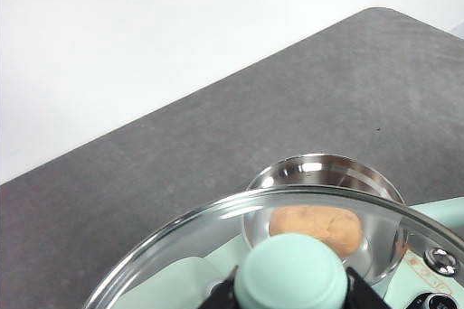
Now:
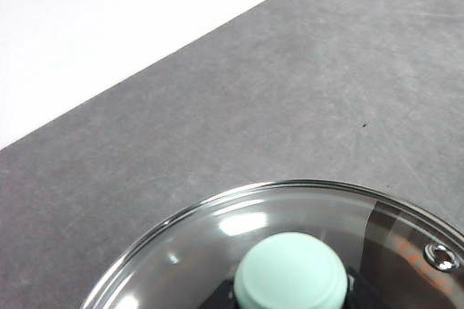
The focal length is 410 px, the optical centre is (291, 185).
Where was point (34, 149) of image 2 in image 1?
[169, 116]
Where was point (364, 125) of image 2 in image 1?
[378, 129]
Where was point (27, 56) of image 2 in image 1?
[174, 58]
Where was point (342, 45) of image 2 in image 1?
[373, 71]
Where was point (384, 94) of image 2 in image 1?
[396, 110]
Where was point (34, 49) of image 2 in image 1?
[178, 54]
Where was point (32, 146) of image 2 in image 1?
[167, 115]
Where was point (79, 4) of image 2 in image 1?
[208, 29]
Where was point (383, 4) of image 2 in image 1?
[409, 43]
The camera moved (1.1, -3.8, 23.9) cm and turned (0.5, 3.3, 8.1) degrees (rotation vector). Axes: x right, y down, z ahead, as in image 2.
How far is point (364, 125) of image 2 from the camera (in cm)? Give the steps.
Same point in image 1: (378, 129)
Lens distortion: small
Corrected for the turn = (378, 129) rotated by (-0.5, -3.3, -8.1) degrees = (345, 123)
Parallax in x = 345 - 364 = -19 px
Pixels from centre = 345 - 291 = 54 px
Depth = (focal length × move right - pixels from centre × move ahead) / parallax = (410 × 1.1 - 54 × 23.9) / (-19) = (451 - 1290.6) / (-19) = -839.6 / (-19) = 44.2 cm
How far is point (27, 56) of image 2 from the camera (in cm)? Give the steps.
Same point in image 1: (174, 58)
Lens distortion: small
Corrected for the turn = (174, 58) rotated by (-0.5, -3.3, -8.1) degrees = (131, 79)
Parallax in x = 131 - 27 = 104 px
Pixels from centre = 131 - 291 = -160 px
Depth = (focal length × move right - pixels from centre × move ahead) / parallax = (410 × 1.1 - (-160) × 23.9) / 104 = (451 - (-3824)) / 104 = 4275 / 104 = 41.1 cm
